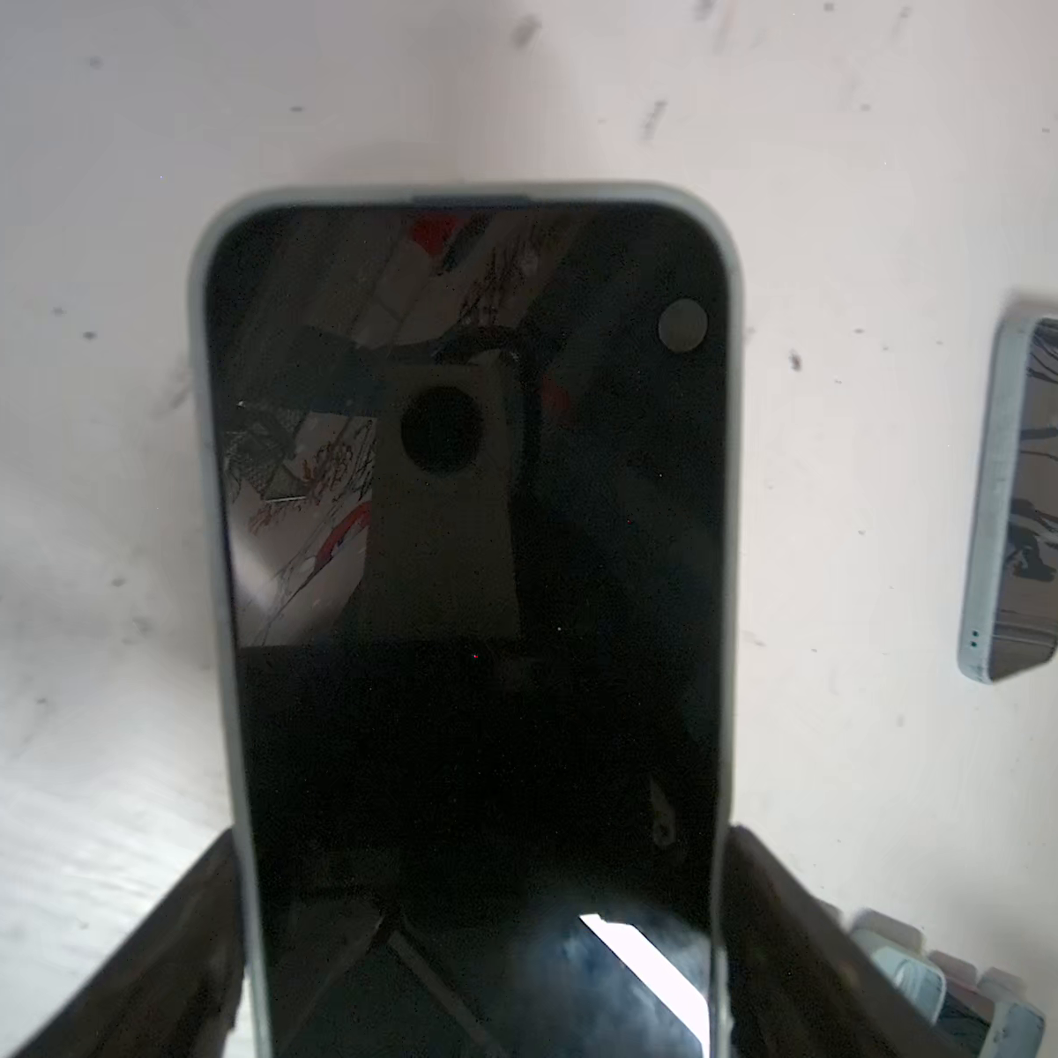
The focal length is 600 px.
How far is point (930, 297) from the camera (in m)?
0.22
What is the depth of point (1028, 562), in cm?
26.3
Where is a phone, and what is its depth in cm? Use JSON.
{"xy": [464, 365], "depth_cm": 7.7}
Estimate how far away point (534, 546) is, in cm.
8.0
